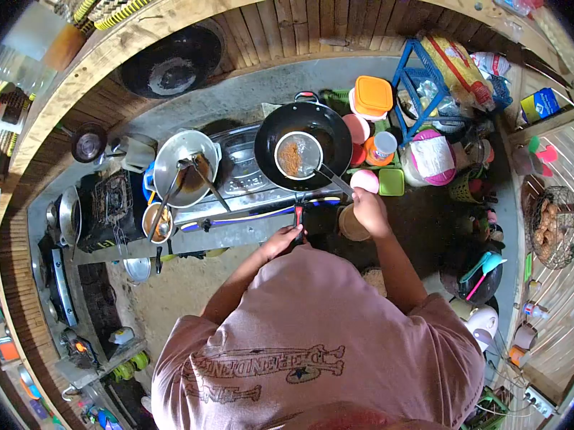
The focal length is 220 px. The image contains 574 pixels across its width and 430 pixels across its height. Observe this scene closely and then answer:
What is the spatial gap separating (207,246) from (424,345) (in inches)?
36.20

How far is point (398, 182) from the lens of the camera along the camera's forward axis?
798 mm

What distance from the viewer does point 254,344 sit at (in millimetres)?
245

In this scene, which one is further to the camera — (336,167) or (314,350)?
(336,167)

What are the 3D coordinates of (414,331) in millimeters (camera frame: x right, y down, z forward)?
(171, 154, 228)

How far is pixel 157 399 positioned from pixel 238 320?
0.584 ft

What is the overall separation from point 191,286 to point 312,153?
5.011ft

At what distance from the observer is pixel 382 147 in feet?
2.301

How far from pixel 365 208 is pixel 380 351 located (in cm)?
37.5

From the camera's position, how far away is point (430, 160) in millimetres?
644

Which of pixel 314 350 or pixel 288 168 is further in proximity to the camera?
pixel 288 168

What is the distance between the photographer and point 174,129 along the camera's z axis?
928 mm

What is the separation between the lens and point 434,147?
64.5cm

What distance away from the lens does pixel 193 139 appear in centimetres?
75.1

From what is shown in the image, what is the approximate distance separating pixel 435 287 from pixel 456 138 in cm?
71.3

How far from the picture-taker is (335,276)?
0.396m

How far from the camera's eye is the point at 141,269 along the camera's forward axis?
152.1cm

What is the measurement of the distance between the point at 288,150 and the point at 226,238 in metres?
0.477

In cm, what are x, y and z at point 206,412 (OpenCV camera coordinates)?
(-9.0, 21.9, 15.6)

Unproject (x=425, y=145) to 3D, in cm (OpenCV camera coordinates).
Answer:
(49.8, -25.4, 65.0)
